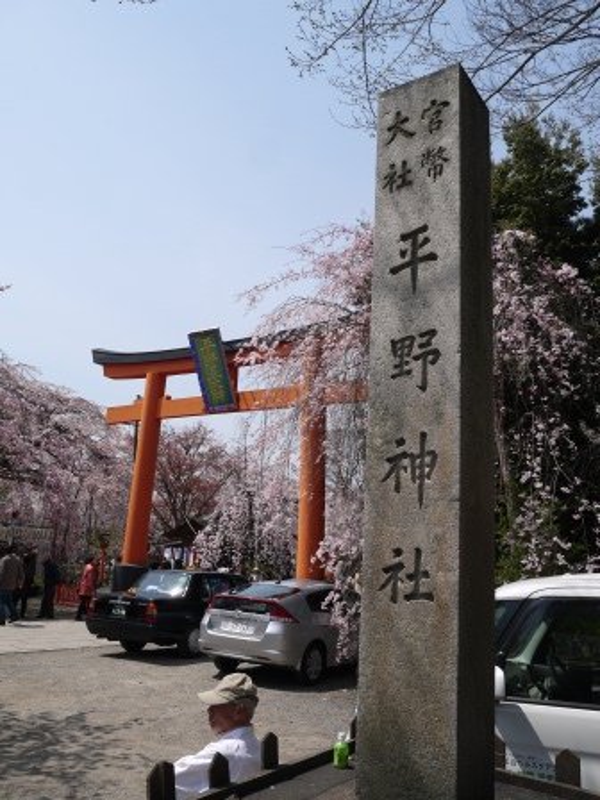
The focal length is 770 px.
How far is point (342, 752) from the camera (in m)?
3.896
